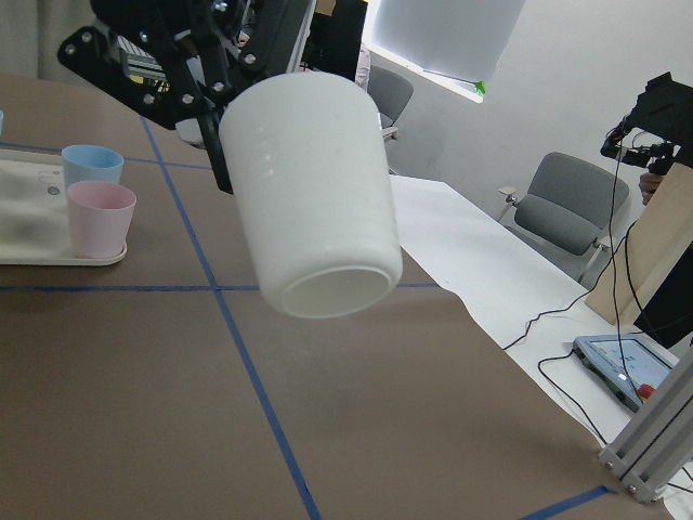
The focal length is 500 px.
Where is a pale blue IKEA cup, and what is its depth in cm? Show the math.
Location: (85, 161)
Endpoints: (62, 167), (123, 161)
Apparent span = √((123 − 62)² + (167 − 161)²) = 61 px
Actual span ≈ 8.0 cm
Depth = focal length × actual span ÷ apparent span = 500 × 8.0 ÷ 61 = 65.6 cm
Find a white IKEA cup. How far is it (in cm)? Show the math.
Location: (301, 140)
Endpoints: (289, 73), (334, 315)
Apparent span = √((334 − 289)² + (315 − 73)²) = 246 px
Actual span ≈ 10.6 cm
Depth = focal length × actual span ÷ apparent span = 500 × 10.6 ÷ 246 = 21.5 cm
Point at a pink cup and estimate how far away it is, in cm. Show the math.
Location: (109, 216)
Endpoints: (101, 181), (101, 258)
Apparent span = 258 − 181 = 77 px
Actual span ≈ 10.0 cm
Depth = focal length × actual span ÷ apparent span = 500 × 10.0 ÷ 77 = 64.9 cm
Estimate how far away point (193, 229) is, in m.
0.78
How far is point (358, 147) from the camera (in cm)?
20.7
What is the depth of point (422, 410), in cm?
58.9
